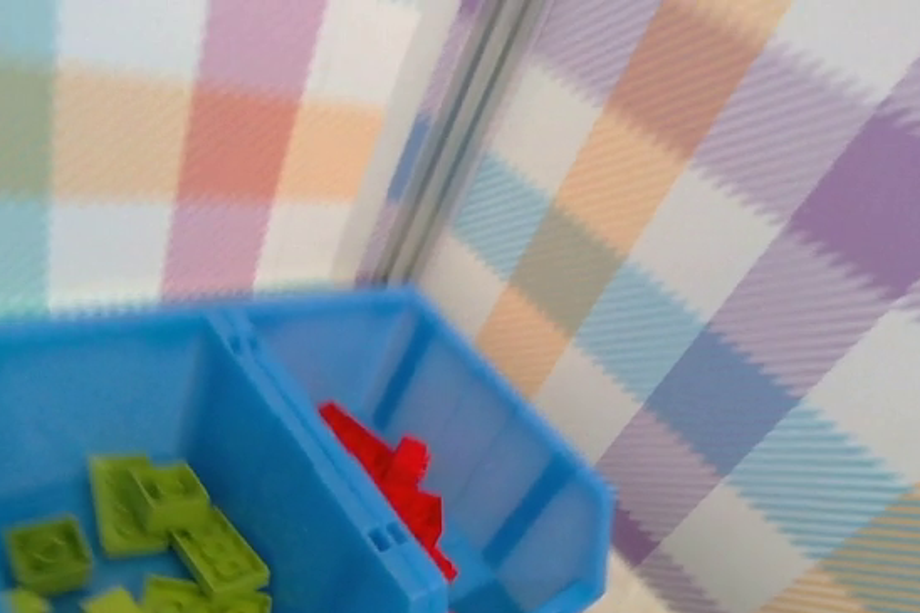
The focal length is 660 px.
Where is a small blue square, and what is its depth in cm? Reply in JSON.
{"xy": [716, 398], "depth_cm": 51.9}
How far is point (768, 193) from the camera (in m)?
0.466
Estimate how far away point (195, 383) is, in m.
0.378
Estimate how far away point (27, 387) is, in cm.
31.4
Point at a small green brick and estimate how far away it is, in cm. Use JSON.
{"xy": [51, 561], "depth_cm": 31.4}
